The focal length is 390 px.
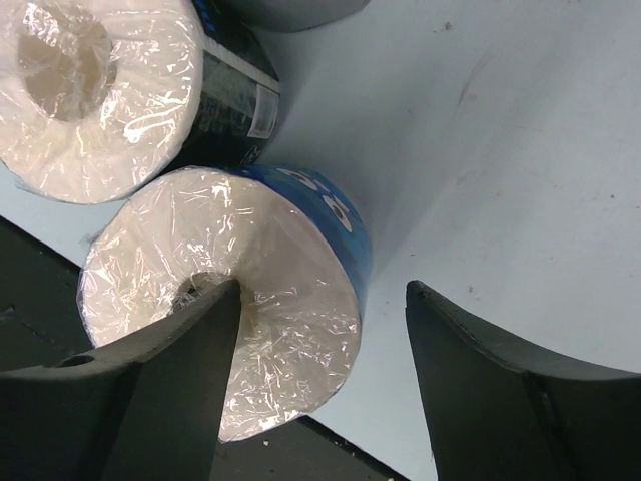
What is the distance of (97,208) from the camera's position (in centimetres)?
26.6

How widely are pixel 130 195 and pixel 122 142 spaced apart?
0.071ft

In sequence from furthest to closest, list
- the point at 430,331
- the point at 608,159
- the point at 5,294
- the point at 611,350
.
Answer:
the point at 5,294, the point at 611,350, the point at 608,159, the point at 430,331

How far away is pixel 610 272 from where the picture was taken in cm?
21.4

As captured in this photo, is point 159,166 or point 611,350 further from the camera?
point 611,350

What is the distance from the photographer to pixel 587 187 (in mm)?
208

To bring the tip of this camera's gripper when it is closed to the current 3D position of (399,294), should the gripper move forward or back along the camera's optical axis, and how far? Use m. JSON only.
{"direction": "forward", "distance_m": 0.090}

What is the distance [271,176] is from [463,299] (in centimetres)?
14.5

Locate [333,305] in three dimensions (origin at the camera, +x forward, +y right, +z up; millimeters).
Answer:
(139, 3, -22)

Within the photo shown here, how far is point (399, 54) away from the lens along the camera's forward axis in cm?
21.1

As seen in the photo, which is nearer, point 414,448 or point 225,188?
point 225,188

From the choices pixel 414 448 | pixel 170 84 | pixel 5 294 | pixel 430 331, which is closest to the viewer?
pixel 430 331

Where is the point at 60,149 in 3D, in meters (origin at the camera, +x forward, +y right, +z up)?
(0.145, -0.099, 0.035)

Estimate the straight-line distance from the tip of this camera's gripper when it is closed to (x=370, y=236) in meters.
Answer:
0.092

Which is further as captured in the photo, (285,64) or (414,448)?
(414,448)

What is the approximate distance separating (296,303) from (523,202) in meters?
0.148

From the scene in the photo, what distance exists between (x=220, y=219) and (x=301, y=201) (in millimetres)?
30

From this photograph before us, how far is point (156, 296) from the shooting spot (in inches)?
5.82

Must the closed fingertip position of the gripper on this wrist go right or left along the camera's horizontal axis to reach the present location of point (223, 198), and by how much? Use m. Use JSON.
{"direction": "left", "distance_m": 0.034}

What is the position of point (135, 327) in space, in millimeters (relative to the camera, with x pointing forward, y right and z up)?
(151, -73, -32)

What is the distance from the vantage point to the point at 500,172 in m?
0.214

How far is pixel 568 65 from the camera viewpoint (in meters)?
0.198

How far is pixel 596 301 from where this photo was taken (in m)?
0.219

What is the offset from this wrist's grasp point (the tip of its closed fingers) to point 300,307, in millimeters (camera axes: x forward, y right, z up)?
(-9, -7, -6)

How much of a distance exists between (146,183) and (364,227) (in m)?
0.121

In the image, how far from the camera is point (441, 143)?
8.52 inches
